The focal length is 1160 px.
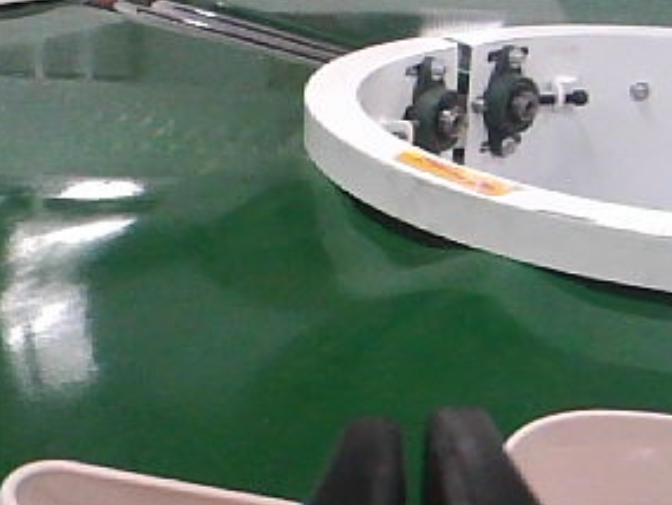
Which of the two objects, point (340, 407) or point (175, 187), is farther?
point (175, 187)

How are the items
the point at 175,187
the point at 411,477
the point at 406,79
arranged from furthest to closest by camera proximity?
the point at 406,79 → the point at 175,187 → the point at 411,477

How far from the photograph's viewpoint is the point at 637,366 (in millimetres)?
542

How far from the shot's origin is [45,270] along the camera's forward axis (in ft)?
2.057

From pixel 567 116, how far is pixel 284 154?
408mm

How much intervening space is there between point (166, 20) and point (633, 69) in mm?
510

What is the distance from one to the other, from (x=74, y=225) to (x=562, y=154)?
595mm

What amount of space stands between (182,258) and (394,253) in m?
0.118

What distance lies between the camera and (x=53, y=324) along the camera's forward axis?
56.7 cm

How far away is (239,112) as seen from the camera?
933 millimetres

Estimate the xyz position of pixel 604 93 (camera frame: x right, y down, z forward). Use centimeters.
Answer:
(26.7, -15.8, 113.7)

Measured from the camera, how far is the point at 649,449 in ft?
1.334

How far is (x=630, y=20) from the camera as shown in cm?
144.5

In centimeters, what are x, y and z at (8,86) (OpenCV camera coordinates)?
(-27.0, -13.8, 97.7)

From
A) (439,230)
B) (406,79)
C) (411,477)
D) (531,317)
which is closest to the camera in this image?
(411,477)

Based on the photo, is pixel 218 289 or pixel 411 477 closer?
pixel 411 477

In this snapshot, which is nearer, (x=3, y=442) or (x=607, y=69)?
(x=3, y=442)

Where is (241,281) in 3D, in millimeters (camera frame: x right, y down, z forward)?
(-50, 15, 619)

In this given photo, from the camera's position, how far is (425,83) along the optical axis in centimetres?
99.7

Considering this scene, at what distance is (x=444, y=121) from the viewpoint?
3.284ft

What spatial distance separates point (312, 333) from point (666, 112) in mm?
697

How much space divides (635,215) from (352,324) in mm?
171

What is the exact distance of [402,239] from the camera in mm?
683
